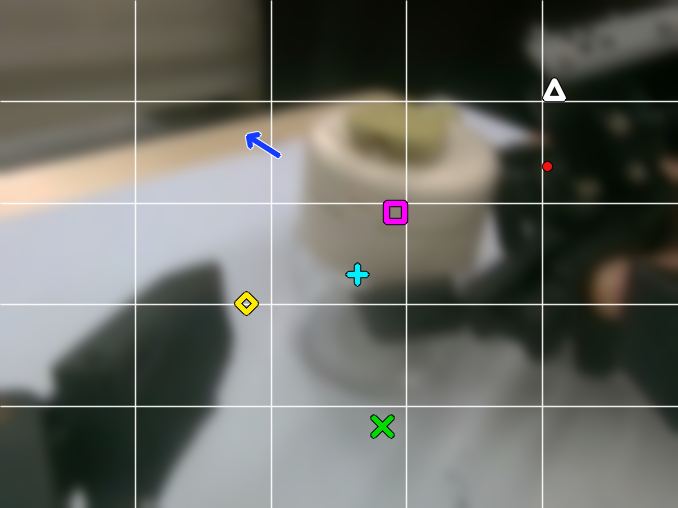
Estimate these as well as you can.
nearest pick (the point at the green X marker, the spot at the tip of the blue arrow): The point at the green X marker
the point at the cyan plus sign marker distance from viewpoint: 18 cm
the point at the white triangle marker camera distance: 15 cm
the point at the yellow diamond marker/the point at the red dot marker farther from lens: The point at the yellow diamond marker
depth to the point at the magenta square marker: 16 cm
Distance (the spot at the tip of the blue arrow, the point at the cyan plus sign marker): 36 cm
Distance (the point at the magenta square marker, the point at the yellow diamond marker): 13 cm
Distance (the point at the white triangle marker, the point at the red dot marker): 4 cm
